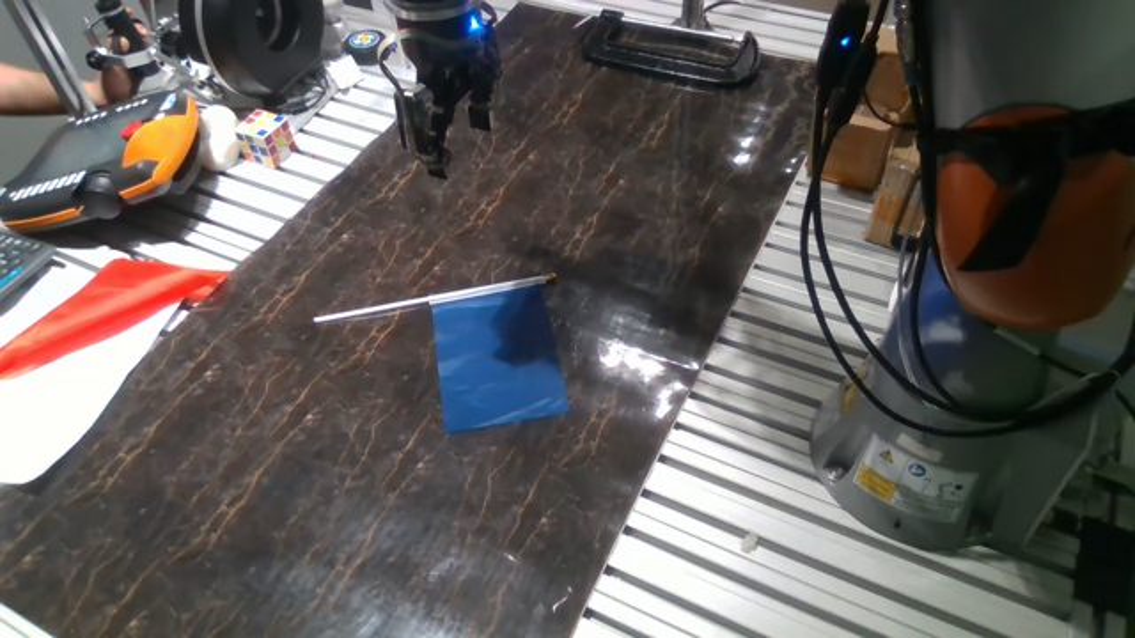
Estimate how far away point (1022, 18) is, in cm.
43.1
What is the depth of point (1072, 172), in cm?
44.3
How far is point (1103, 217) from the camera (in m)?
0.445
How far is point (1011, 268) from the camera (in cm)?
47.5
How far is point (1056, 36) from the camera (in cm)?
42.5
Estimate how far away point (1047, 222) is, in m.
0.456
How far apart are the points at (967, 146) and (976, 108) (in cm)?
2.2
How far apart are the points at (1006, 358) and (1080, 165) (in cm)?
13.1
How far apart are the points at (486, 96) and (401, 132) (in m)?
0.123
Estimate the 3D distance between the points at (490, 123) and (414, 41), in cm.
15.2
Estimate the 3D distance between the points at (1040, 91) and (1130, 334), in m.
0.158
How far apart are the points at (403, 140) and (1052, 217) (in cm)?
52.0
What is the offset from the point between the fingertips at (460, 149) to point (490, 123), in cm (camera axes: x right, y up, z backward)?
2.9, 3.1, -1.6
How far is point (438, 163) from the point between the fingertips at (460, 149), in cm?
5.2
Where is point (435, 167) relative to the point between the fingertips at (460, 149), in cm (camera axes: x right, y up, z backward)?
-1.8, -2.6, 4.4
